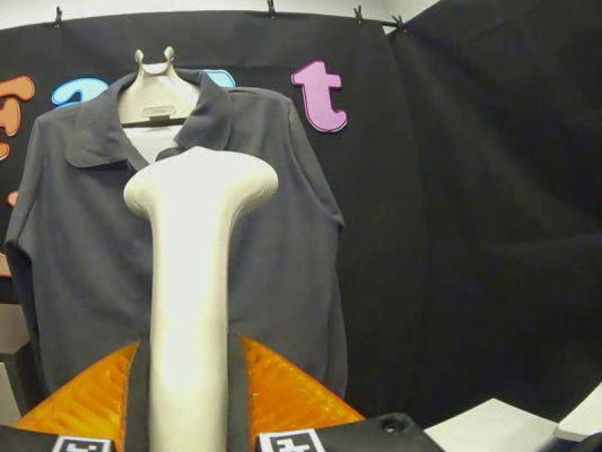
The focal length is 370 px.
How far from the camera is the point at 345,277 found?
1.256 m

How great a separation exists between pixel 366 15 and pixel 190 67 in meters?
1.018

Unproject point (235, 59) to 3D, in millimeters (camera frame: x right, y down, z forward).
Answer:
(-204, -681, 1186)

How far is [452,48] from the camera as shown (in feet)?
4.099

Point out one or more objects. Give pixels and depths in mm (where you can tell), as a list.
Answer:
- garment steamer (191, 310): 128 mm
- shirt (89, 242): 441 mm
- mannequin hanger (157, 95)

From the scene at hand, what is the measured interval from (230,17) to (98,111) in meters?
1.047

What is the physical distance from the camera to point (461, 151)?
1.263 m

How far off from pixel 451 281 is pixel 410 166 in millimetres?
506

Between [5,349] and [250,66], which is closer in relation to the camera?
[5,349]

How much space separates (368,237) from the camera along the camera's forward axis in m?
1.288

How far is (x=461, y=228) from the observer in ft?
4.145

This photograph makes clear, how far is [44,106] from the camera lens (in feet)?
3.197

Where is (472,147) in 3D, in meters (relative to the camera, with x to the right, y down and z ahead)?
(0.651, -0.295, 1.230)

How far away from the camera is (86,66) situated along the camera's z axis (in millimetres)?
1031

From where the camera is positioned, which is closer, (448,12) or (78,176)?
(78,176)

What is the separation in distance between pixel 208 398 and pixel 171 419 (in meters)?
0.015

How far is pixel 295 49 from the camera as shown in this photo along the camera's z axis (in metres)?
1.270

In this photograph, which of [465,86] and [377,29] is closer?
[465,86]
